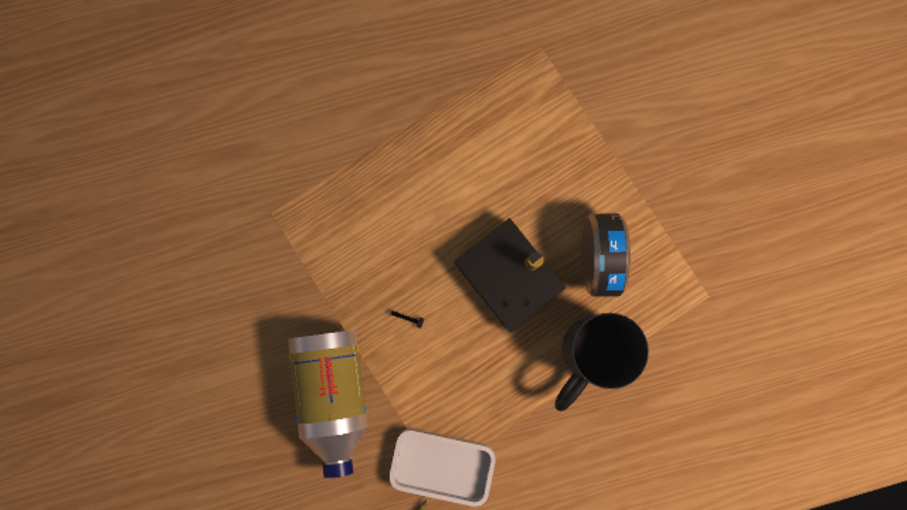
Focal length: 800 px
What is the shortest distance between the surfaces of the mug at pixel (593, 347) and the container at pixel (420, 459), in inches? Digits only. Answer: 3.2
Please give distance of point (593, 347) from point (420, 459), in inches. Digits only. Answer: 8.5
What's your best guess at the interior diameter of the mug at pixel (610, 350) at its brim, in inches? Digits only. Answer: 2.8
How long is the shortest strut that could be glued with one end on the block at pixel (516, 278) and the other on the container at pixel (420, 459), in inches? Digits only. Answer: 4.7
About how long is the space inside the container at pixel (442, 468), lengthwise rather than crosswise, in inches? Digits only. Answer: 3.7
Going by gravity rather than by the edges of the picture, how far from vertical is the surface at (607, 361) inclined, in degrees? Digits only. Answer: 90
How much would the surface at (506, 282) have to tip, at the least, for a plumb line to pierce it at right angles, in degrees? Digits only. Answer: 0
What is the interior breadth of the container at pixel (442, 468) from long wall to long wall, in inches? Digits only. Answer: 2.1
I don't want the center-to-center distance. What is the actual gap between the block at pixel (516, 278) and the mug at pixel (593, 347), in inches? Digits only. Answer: 1.4
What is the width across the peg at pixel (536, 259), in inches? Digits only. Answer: 0.6
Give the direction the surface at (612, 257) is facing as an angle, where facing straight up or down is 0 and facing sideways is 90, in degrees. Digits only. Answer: 8
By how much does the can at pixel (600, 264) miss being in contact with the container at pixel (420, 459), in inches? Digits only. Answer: 7.4
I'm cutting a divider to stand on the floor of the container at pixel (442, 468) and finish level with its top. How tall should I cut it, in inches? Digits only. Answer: 0.6
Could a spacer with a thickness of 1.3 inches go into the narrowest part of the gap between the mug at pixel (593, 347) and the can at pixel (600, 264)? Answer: no
